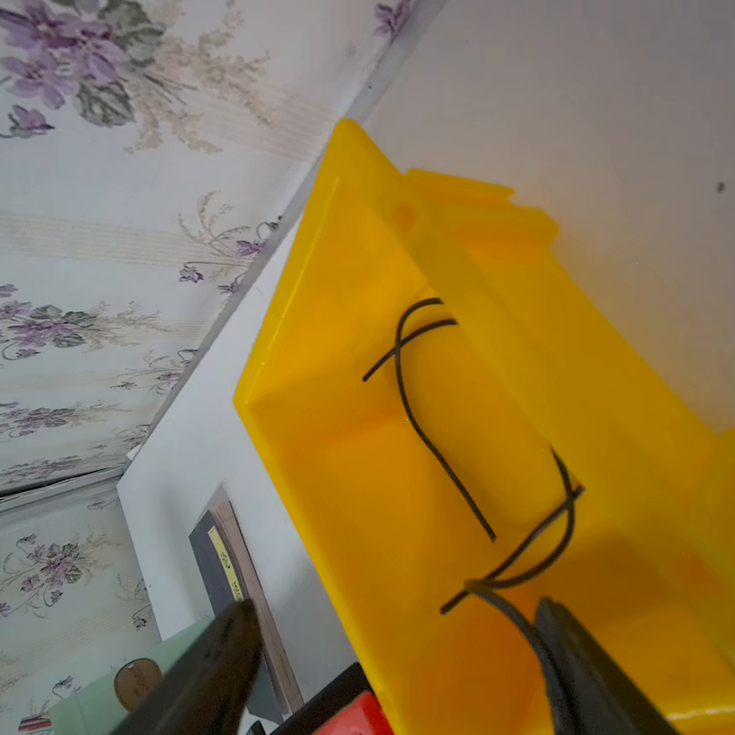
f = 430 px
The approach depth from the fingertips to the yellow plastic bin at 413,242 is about 42 millimetres.
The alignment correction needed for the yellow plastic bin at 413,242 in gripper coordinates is 6 millimetres to the right and 69 millimetres up.
